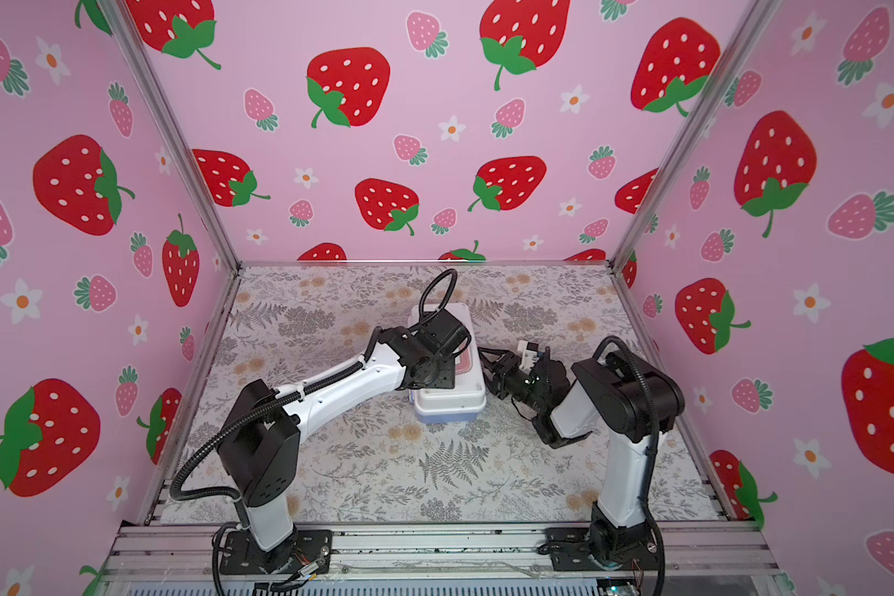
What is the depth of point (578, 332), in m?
1.082
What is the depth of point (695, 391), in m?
0.947
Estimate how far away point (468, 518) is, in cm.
79.7
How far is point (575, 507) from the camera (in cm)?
80.9
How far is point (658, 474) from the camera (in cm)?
85.0
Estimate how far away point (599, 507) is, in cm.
67.5
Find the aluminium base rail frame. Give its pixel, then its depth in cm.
(499, 546), 77.2 cm
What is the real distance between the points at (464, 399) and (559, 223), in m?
0.631
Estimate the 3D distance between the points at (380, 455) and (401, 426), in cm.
8.0
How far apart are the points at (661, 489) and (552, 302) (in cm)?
51.3
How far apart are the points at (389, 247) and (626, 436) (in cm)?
83.6
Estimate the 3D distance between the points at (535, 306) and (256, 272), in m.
0.833
